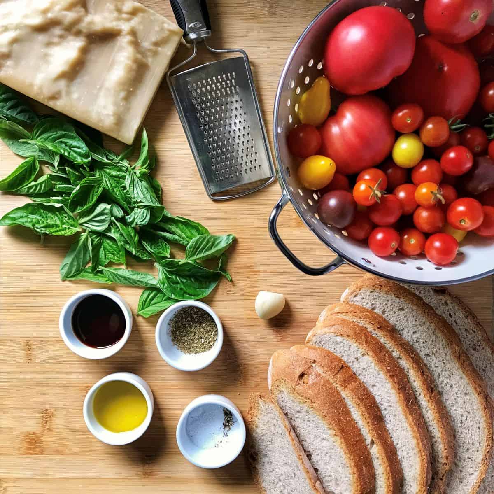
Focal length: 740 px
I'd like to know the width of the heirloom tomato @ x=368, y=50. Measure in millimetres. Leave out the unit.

90

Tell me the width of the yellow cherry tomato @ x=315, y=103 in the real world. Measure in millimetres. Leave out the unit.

31

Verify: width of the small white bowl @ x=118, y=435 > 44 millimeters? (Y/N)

Y

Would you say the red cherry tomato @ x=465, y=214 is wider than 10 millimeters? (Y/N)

Y

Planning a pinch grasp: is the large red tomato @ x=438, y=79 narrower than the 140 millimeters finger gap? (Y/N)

Y

